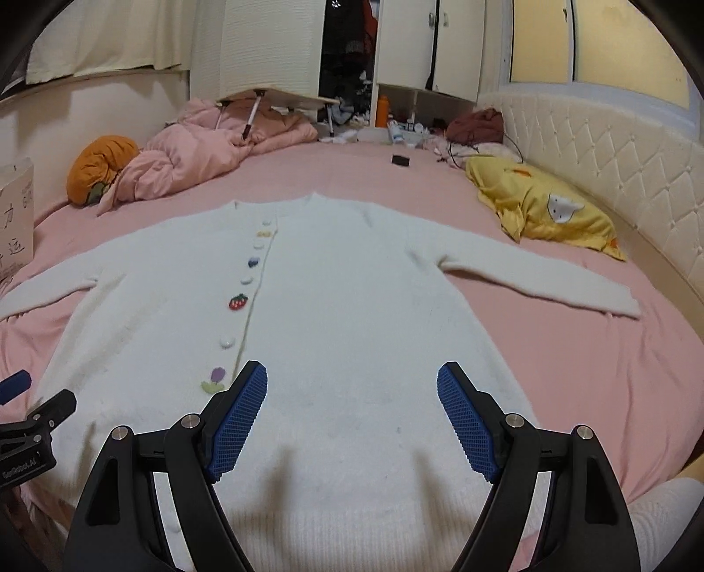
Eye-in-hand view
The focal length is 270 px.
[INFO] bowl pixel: Bowl not visible
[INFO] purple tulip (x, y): (216,379)
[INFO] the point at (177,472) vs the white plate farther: Can't see any white plate
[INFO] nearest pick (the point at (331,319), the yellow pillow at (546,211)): The point at (331,319)
